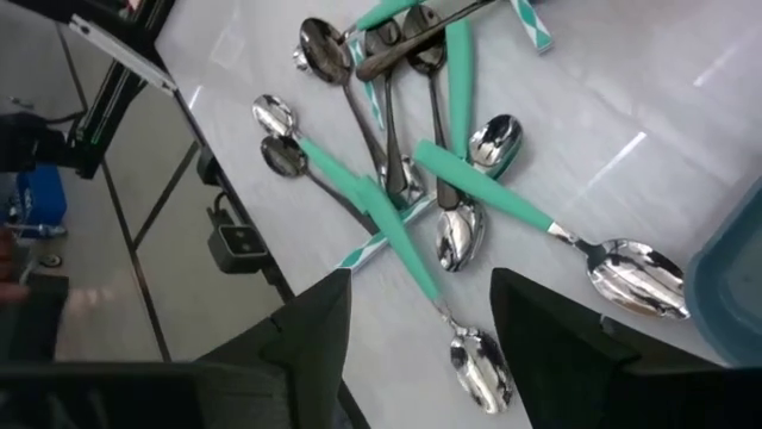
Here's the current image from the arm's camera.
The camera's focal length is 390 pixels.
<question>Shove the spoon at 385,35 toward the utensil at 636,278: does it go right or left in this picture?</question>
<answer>right</answer>
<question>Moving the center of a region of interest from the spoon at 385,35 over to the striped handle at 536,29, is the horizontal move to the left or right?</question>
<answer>right</answer>
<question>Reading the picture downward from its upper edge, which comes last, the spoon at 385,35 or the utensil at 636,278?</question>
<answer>the utensil</answer>
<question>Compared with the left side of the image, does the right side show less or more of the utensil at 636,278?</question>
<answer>more</answer>
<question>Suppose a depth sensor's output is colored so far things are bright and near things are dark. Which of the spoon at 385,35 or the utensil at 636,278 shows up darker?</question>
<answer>the utensil</answer>
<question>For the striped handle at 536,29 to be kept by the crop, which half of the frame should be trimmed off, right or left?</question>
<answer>left</answer>
